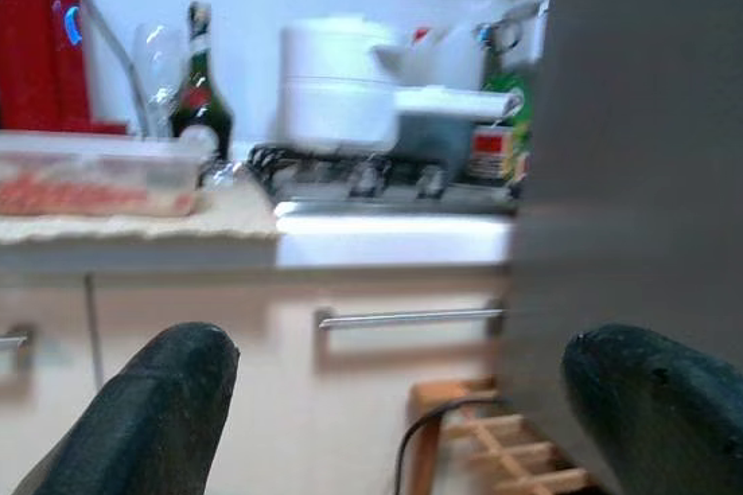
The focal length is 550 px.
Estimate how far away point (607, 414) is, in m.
0.090
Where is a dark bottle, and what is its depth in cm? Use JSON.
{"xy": [202, 86], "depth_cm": 82.8}
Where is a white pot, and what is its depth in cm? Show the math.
Pixel: (334, 100)
Endpoints: (394, 34), (394, 143)
Span in pixels = 143 − 34 = 109 px
Real span ≈ 15.0 cm
Distance from the camera = focal length × real span / span in pixels = 550 × 15.0 / 109 = 75.7 cm
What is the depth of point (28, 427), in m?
0.466
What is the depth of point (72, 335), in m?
0.451
